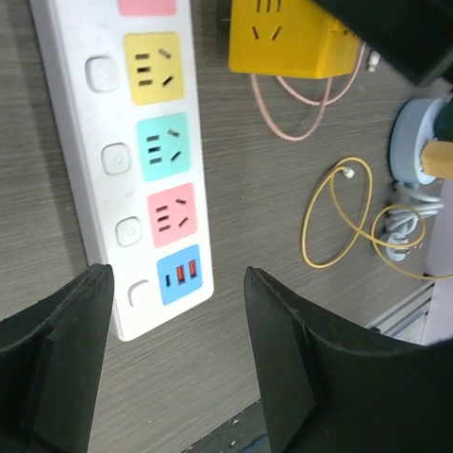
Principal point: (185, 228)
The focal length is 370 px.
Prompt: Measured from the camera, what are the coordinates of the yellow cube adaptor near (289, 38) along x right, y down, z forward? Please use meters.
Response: (0.056, -0.102, 0.198)

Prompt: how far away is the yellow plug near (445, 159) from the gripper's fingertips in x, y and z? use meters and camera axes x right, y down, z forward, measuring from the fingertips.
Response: (0.286, -0.093, 0.249)

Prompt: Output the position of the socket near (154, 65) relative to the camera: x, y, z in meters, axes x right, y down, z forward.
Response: (-0.017, -0.085, 0.193)

